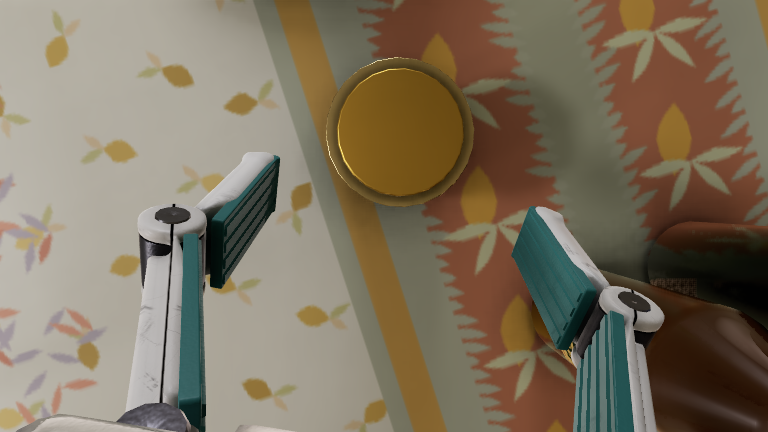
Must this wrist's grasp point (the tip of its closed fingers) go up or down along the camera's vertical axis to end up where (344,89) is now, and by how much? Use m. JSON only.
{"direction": "up", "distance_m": 0.079}

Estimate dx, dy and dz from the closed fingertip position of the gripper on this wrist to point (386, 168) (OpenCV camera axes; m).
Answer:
(-0.005, -0.030, 0.090)

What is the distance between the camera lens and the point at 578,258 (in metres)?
0.145

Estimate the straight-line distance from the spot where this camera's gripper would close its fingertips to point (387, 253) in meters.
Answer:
0.185

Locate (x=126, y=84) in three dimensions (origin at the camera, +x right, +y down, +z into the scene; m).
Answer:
(-0.198, -0.101, 0.341)

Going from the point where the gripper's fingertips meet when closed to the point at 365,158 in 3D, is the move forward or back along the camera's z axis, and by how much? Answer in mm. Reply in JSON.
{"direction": "forward", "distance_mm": 89}

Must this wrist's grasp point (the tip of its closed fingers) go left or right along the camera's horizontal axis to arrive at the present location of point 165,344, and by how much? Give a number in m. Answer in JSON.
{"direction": "left", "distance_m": 0.047}

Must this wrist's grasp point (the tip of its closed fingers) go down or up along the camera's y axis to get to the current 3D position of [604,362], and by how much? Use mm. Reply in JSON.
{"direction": "down", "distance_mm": 33}

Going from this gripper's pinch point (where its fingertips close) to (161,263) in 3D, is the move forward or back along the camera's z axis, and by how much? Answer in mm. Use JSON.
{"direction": "back", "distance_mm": 61}

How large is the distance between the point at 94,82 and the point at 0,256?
0.498 ft

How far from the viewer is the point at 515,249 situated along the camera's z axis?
0.186m

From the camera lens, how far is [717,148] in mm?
367

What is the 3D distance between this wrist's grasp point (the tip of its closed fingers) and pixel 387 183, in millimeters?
93

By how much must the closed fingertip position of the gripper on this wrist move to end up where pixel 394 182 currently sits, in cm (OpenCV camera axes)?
(0.0, -2.2, 9.1)

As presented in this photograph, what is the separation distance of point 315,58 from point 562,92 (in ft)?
0.655

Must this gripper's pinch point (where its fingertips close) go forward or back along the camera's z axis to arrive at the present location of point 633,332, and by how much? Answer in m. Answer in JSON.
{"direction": "back", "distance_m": 0.057}

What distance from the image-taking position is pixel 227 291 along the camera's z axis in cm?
35.0

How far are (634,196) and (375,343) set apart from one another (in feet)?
0.799

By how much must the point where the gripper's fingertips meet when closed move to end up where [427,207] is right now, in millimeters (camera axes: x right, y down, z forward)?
(28, -9, 184)

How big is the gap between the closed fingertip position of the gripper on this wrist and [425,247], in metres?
0.188
